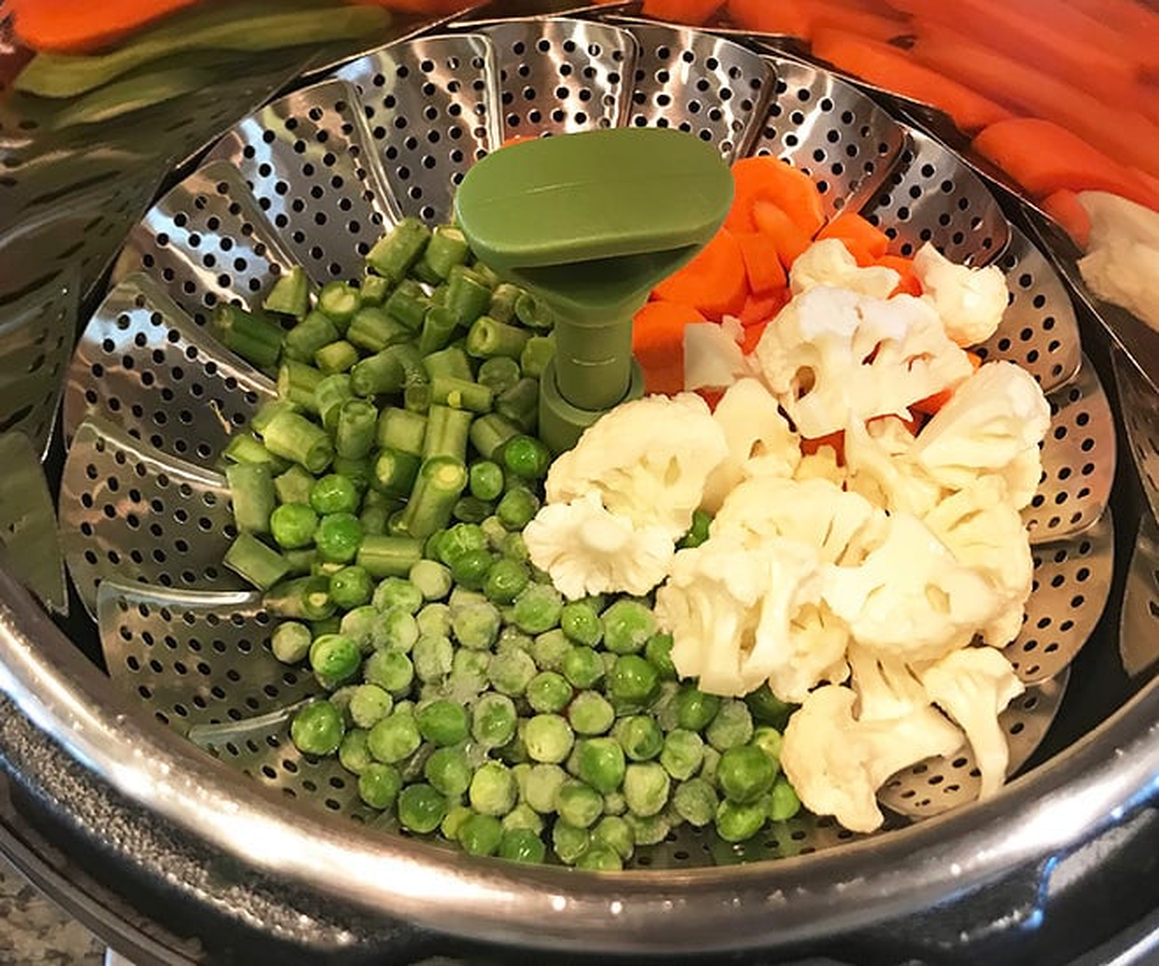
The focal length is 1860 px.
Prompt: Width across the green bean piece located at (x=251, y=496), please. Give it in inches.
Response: 0.4 in

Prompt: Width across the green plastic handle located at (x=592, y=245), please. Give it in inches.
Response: 1.8 in

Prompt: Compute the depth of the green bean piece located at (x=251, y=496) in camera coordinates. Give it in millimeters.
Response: 391 mm

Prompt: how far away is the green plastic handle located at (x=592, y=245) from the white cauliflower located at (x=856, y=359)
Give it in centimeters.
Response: 7.5 cm

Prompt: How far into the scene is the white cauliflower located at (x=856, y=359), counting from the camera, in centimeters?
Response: 38.3 cm

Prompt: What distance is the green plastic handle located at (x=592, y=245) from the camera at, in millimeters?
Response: 336 mm

